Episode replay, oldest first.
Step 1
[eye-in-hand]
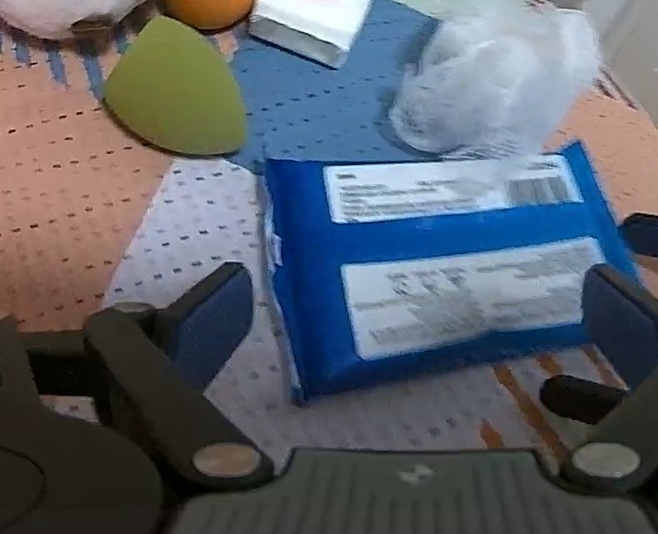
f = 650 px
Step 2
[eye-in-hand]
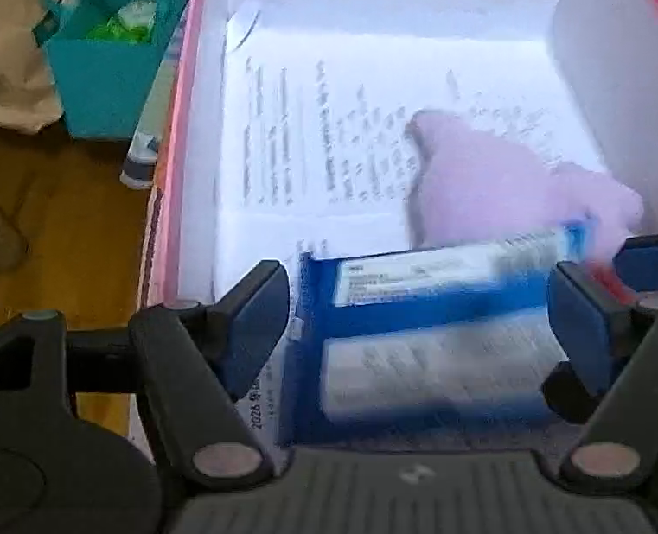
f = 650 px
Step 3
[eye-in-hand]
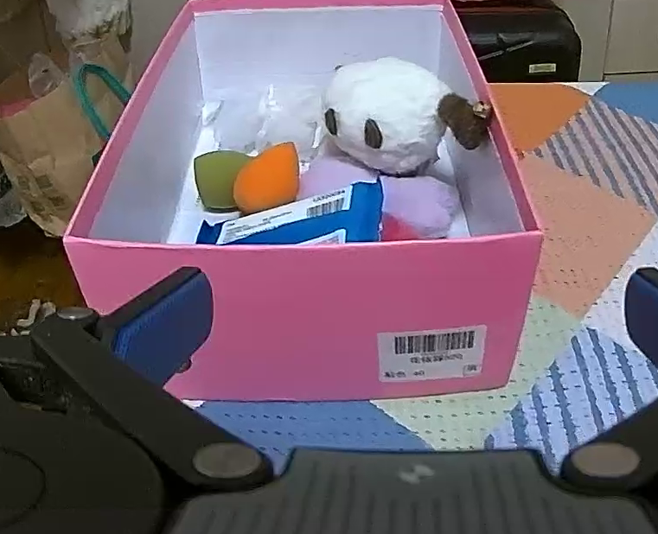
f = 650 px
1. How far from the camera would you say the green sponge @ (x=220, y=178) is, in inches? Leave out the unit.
16.2
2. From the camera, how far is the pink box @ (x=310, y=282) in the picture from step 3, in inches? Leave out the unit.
10.4
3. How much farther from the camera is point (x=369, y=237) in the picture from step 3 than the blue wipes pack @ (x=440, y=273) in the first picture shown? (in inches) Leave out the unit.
5.4
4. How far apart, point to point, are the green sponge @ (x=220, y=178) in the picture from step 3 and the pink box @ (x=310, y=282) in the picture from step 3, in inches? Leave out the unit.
6.7
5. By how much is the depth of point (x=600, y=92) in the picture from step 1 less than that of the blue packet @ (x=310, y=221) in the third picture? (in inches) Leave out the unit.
2.8
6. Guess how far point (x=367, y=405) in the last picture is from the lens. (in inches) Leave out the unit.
12.8
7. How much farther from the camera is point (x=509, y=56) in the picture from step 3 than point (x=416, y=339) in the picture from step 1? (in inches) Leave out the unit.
30.5
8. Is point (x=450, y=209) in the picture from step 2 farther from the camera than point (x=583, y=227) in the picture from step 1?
Yes
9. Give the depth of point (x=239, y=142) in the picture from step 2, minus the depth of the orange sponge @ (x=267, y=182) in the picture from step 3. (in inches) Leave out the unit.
-3.3
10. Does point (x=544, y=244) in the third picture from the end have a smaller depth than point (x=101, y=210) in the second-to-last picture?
Yes
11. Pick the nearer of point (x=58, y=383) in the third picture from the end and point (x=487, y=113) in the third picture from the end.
point (x=58, y=383) in the third picture from the end
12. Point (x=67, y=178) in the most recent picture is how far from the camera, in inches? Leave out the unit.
42.9
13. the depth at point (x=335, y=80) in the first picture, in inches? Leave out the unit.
9.8
